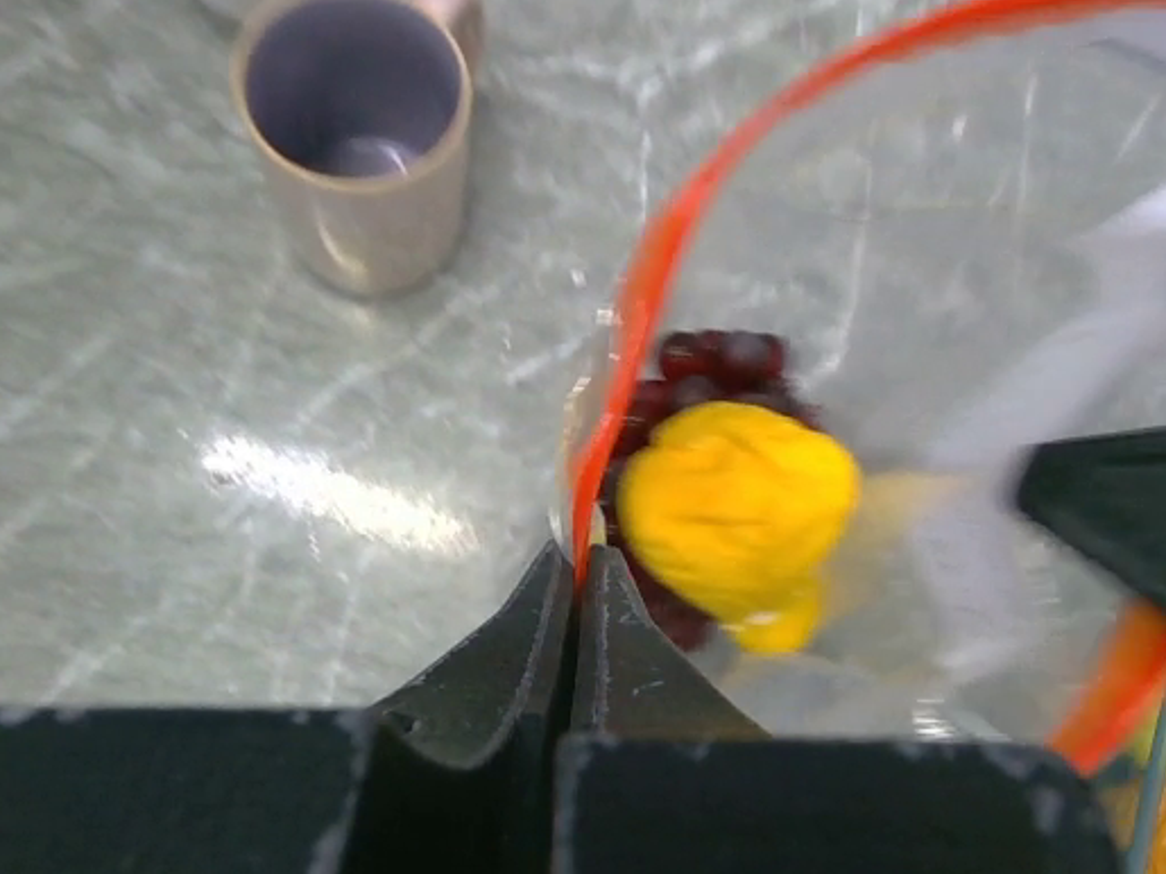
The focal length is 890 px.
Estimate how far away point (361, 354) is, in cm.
42.9
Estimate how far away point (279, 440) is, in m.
0.414
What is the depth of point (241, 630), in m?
0.396
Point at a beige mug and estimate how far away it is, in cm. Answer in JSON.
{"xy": [352, 69], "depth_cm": 37.0}
